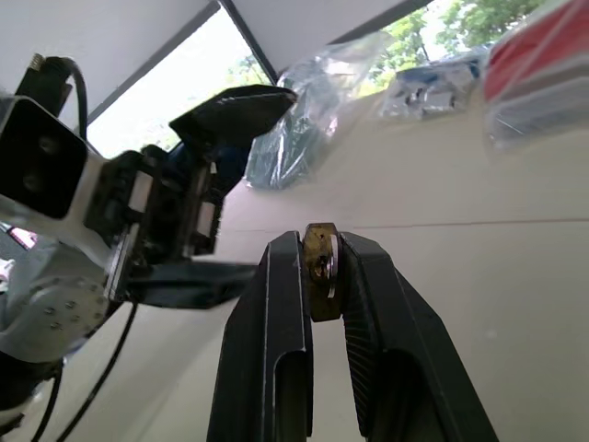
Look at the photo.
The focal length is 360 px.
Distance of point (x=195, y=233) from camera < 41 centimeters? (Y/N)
Y.
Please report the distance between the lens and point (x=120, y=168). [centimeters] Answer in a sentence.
It's roughly 16.8 centimeters from the lens.
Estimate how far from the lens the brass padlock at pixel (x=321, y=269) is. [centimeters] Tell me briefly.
Approximately 8.8 centimeters.
